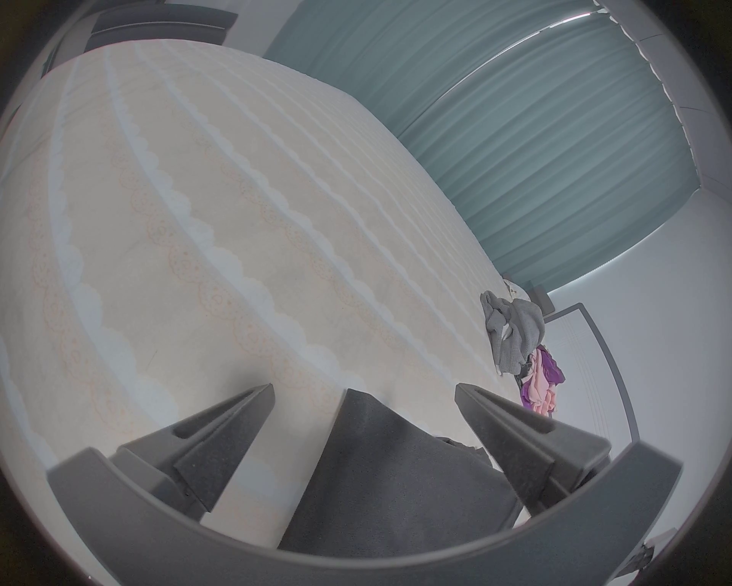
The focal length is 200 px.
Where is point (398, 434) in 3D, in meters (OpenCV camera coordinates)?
(0.021, 0.089, 0.108)

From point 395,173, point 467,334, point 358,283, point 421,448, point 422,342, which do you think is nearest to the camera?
point 421,448

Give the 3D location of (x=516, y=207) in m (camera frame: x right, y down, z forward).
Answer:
(1.069, -0.608, 1.122)

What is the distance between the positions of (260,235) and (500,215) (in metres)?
1.59

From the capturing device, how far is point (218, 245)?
10.5cm

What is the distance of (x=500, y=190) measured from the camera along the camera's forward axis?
110.8 cm

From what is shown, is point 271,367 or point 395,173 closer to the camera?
point 271,367

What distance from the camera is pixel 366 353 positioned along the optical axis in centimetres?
14.8

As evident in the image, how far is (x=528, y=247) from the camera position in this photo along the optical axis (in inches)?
48.42

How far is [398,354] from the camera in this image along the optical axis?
0.17 m

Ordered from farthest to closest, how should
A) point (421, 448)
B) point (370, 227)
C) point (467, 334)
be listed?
1. point (467, 334)
2. point (370, 227)
3. point (421, 448)

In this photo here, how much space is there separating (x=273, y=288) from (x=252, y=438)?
0.09 metres

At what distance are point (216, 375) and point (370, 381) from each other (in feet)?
0.33

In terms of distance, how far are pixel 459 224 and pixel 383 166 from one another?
0.53 m

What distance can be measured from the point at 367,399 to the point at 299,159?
0.838 ft

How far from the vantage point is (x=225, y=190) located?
122 millimetres

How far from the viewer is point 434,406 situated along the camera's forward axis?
17.2 cm

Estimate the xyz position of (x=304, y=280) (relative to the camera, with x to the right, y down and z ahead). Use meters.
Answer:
(-0.044, -0.009, 0.139)

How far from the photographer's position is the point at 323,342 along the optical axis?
0.13m

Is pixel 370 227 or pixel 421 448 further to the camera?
pixel 370 227

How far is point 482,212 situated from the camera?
1.25m

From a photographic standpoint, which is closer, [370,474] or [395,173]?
[370,474]

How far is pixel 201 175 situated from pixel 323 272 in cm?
12.7
